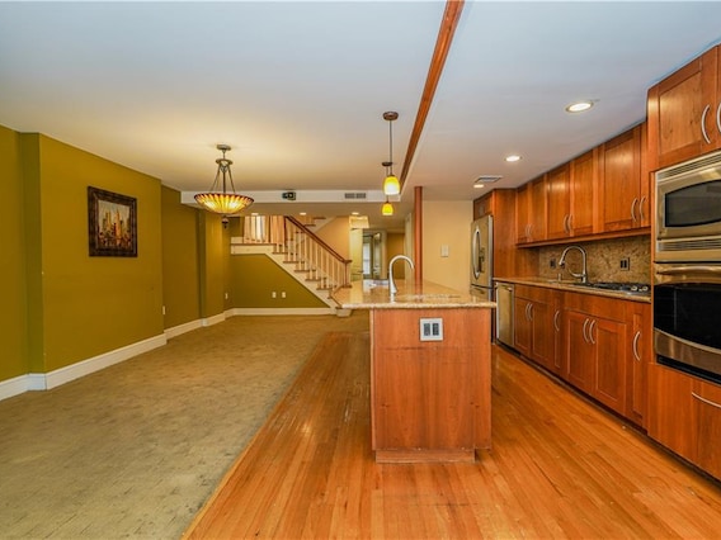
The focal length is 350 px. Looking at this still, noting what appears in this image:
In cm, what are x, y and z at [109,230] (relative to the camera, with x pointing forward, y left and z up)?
(416, 283, 45)

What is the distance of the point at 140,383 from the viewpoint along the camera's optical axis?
3.54 metres

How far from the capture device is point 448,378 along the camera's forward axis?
6.48 ft

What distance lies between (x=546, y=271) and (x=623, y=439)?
2647mm

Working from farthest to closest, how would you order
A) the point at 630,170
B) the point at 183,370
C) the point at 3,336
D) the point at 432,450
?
1. the point at 183,370
2. the point at 3,336
3. the point at 630,170
4. the point at 432,450

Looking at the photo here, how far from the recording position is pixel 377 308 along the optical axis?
77.5 inches

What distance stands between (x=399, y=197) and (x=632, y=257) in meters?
3.12

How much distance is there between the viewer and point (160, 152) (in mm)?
3814

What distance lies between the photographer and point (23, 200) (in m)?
3.40

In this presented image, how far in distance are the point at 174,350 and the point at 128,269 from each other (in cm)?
120

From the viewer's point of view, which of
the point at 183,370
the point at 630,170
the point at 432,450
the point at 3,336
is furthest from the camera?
the point at 183,370

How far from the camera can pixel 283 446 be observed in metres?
2.19

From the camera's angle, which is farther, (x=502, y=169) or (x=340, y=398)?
(x=502, y=169)

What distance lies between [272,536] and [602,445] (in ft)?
6.31

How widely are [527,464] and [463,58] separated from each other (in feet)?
7.29

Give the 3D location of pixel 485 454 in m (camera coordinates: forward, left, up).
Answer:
(2.04, -0.74, -1.08)

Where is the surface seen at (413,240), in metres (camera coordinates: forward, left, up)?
(5.69, -0.87, 0.48)

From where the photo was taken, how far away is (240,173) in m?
4.62

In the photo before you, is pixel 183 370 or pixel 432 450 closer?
pixel 432 450

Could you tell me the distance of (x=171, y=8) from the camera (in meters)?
1.65

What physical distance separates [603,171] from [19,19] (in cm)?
396

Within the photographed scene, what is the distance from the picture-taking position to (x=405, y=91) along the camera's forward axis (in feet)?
7.85

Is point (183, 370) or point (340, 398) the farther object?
point (183, 370)
